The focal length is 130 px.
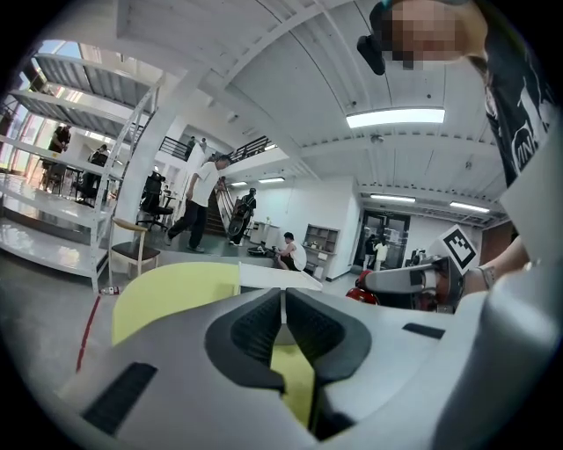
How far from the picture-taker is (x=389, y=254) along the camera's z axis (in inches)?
163.23

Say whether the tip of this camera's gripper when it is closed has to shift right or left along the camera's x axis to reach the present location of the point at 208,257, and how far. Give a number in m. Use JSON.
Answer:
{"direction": "left", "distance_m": 1.094}

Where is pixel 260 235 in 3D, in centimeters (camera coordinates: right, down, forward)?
(-68.8, 34.9, 426.1)

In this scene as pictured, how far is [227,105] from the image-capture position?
5.095ft

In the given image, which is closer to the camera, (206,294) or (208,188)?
(206,294)

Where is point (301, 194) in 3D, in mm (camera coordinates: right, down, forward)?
(580, -901, 3947)

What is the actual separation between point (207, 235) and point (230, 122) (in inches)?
255.12

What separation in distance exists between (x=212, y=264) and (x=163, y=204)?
3.44 meters

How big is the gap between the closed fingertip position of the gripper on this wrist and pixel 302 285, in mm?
283

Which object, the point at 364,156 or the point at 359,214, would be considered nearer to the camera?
the point at 364,156

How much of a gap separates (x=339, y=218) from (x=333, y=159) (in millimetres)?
1436

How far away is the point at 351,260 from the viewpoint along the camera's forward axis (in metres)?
4.62

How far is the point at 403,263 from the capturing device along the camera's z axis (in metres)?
3.65

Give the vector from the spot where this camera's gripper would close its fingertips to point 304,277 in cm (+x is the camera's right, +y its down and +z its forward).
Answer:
(7.0, 12.8, 32.4)

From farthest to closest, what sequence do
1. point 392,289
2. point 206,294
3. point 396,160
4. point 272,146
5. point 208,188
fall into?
1. point 272,146
2. point 396,160
3. point 208,188
4. point 206,294
5. point 392,289

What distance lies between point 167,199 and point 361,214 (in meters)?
6.04

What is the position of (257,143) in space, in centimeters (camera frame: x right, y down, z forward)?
(-89.2, -291.4, 433.0)

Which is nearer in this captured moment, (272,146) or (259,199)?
(272,146)

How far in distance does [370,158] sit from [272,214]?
3.22 m

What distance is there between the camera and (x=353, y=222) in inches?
145.53

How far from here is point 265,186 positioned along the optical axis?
490.1 cm

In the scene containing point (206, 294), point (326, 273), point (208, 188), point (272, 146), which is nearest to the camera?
point (206, 294)

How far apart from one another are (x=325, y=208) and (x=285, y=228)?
52.80 inches

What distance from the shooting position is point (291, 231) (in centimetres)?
390.7

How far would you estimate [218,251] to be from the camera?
86.88 inches

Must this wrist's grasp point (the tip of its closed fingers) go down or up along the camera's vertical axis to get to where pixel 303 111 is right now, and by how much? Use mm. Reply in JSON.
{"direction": "up", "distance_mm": 1858}

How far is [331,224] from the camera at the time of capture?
3279 mm
